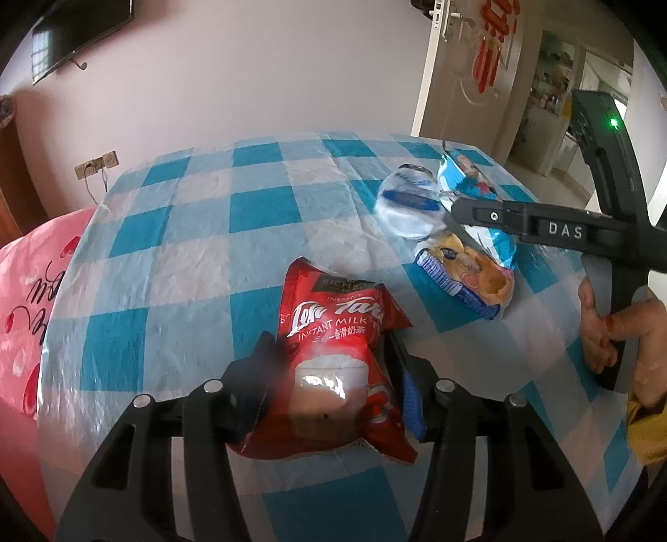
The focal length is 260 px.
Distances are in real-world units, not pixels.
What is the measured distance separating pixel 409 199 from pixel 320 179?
98mm

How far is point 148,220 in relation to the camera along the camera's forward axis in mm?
186

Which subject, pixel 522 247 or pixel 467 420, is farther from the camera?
pixel 522 247

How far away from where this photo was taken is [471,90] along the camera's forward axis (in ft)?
2.74

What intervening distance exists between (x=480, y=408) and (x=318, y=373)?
0.06 meters

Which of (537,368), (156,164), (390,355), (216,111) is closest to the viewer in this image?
(390,355)

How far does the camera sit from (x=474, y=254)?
16.9 centimetres

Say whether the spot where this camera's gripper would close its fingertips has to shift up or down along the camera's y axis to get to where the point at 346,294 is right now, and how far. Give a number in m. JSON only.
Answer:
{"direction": "up", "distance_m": 0.025}

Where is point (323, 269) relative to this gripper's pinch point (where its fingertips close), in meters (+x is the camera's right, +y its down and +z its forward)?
(-0.004, -0.037, 0.035)

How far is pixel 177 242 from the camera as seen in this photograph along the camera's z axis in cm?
17.1

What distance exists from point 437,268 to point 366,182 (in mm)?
128

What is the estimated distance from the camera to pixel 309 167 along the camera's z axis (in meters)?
0.26

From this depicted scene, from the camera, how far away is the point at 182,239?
17.4cm

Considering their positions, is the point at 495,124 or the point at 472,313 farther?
the point at 495,124

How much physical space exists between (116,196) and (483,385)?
0.38 m

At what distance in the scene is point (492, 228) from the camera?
158 mm

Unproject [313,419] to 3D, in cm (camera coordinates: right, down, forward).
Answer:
(-0.6, 5.1, 7.8)

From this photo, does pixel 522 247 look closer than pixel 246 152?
Yes

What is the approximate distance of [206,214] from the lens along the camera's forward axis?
7.63 inches

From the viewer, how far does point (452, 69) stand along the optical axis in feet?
2.35

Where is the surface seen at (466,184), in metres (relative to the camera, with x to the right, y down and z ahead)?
(0.091, -0.058, 0.146)

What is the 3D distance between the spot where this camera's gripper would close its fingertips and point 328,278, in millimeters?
32

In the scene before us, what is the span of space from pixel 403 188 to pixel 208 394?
188 millimetres

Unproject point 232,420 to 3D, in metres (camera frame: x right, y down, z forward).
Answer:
(-0.029, 0.045, 0.064)

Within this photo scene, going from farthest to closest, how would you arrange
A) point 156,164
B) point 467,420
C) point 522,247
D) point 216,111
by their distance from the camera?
point 216,111 > point 156,164 > point 522,247 > point 467,420

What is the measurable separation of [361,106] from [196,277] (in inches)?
48.70

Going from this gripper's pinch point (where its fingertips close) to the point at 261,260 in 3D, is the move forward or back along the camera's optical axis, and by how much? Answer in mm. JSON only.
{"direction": "forward", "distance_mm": 36}
